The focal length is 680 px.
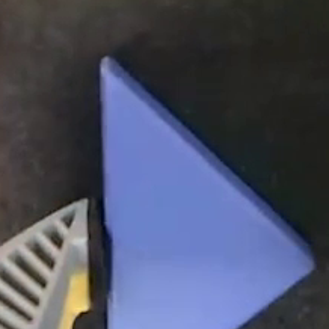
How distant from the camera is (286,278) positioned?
0.387 ft

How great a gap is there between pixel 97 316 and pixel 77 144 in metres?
0.033

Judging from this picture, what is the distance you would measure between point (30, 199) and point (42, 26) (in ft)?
0.099

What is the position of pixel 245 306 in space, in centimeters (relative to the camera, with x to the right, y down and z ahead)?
(1.4, 2.4, 11.9)

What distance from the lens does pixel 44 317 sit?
9.6cm

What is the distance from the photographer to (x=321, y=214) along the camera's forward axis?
11.8 centimetres

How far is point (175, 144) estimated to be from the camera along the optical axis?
10.8 centimetres

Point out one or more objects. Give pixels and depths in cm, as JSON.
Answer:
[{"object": "blue triangle", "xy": [179, 239], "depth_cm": 11.4}]

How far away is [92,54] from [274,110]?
1.18 inches

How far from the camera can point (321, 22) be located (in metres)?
0.103

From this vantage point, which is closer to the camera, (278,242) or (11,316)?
(11,316)

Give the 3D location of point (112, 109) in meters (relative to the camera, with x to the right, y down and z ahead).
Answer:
(-0.008, -0.008, 0.105)

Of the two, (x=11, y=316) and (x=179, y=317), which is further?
(x=179, y=317)

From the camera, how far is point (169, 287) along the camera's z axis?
118mm

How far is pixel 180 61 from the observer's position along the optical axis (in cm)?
10.5

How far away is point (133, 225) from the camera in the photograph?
113 millimetres
